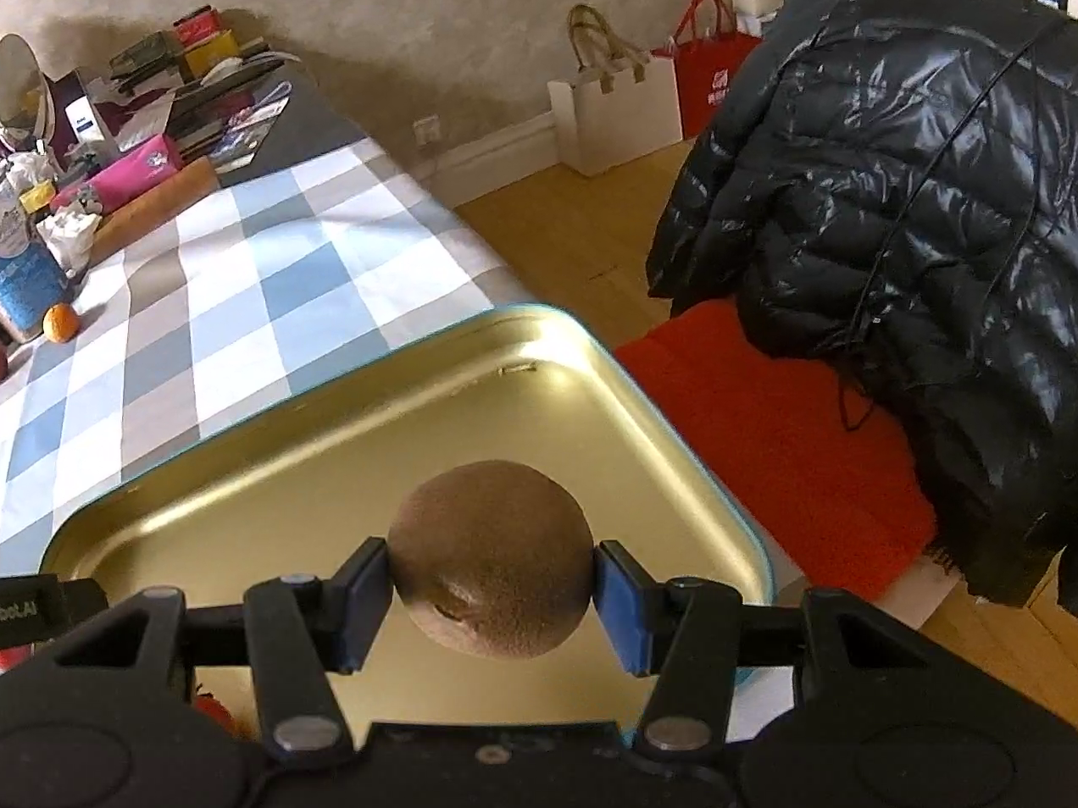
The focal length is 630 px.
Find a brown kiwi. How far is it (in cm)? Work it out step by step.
Location: (491, 547)
Opposite edges: (390, 558), (591, 558)
Span in pixels = 591 - 390 = 201 px
Physical span ~ 4.2 cm
Distance = focal length * physical span / span in pixels = 630 * 4.2 / 201 = 13.2 cm
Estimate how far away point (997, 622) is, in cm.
74.9
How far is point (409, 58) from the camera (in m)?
1.574
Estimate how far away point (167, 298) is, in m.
0.490
